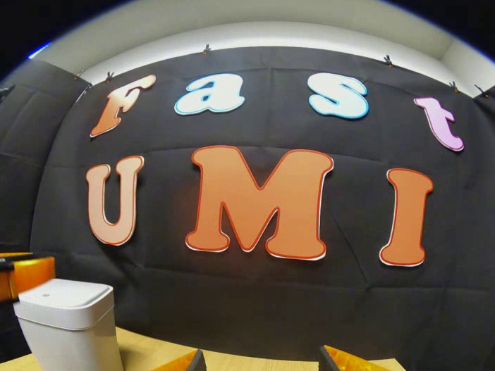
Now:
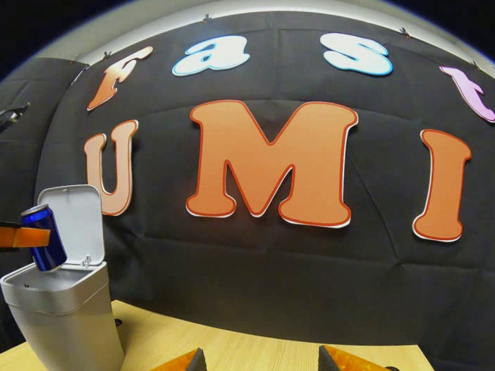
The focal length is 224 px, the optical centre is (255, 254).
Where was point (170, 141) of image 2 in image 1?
[172, 178]
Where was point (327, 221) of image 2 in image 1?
[306, 254]
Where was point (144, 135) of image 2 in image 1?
[148, 171]
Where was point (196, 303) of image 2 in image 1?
[189, 328]
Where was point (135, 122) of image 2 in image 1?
[140, 158]
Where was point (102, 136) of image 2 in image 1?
[106, 167]
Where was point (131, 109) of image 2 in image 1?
[135, 142]
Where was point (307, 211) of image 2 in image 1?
[289, 247]
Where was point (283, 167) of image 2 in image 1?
[269, 209]
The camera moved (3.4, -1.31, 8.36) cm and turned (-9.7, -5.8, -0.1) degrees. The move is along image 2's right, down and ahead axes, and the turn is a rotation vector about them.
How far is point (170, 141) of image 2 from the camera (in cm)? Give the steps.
Same point in image 1: (172, 178)
Lens distortion: too large to triangulate
Estimated depth ≈ 46.3 cm
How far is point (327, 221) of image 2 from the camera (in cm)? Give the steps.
Same point in image 1: (306, 254)
Lens distortion: too large to triangulate
Estimated depth ≈ 46.7 cm
